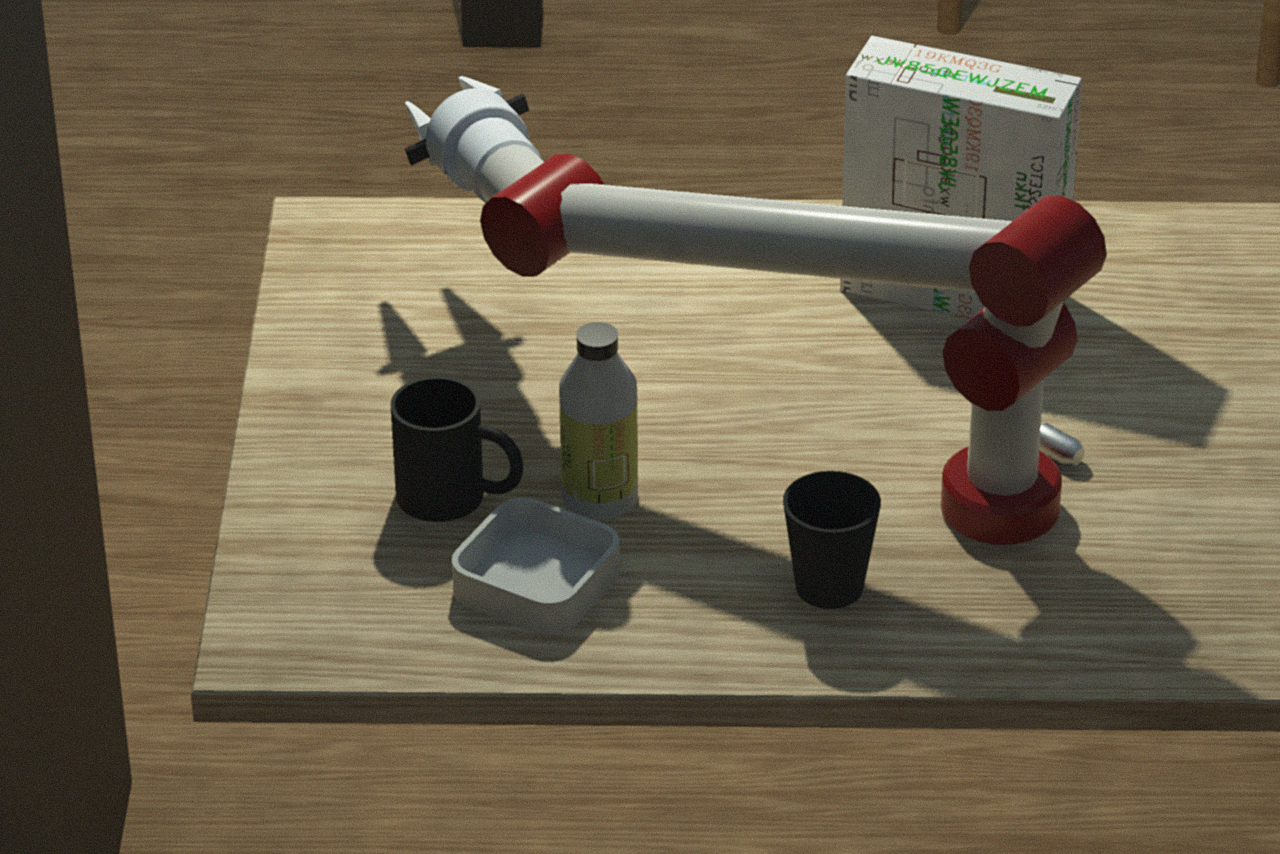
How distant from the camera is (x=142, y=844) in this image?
141.27 inches

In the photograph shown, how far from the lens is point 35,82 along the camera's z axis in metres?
3.116

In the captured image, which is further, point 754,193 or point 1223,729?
point 754,193

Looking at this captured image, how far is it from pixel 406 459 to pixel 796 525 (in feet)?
0.984

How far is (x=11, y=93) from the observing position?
3.012 metres

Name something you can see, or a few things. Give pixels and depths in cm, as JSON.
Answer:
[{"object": "plug", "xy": [1060, 446], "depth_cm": 293.6}, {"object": "tray", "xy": [536, 566], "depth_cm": 285.5}]

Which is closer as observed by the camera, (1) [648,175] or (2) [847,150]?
(2) [847,150]

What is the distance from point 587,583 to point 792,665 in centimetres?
15.8

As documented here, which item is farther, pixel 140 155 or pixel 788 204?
pixel 140 155

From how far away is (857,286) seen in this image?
10.226 ft

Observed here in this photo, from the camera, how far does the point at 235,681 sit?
9.064ft

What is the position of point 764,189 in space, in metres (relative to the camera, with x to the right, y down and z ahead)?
(0.139, -0.265, 4.414)

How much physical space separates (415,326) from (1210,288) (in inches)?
24.68

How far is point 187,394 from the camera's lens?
4.122m

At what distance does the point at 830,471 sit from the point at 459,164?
0.393 m

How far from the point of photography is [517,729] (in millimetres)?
3707

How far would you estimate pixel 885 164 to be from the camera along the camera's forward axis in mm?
3038

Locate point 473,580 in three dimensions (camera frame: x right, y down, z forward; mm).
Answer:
(-118, 109, 2805)
